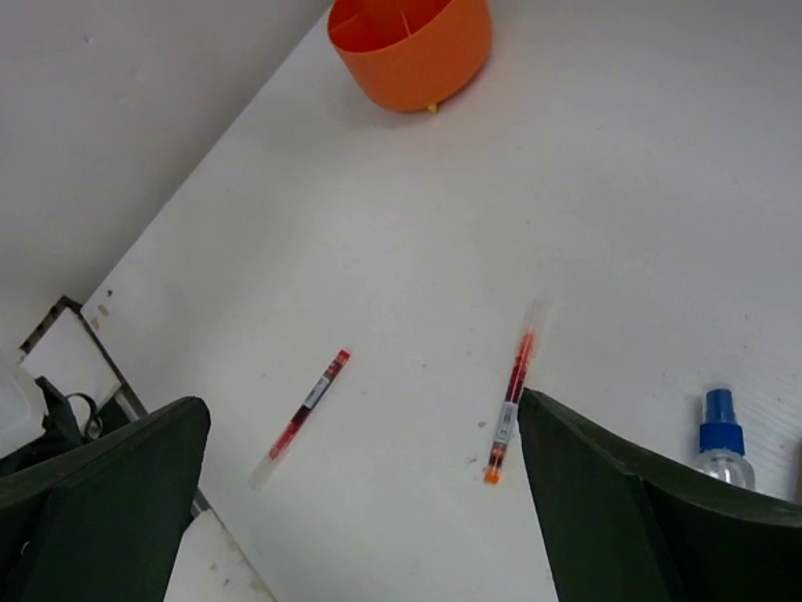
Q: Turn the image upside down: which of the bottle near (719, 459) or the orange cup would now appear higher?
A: the bottle
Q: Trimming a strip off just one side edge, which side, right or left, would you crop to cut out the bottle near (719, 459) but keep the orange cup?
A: right
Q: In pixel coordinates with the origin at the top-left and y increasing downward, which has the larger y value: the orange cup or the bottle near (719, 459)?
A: the bottle
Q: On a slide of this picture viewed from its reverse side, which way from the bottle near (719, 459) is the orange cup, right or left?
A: right
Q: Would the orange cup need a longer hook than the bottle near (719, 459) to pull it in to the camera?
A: yes
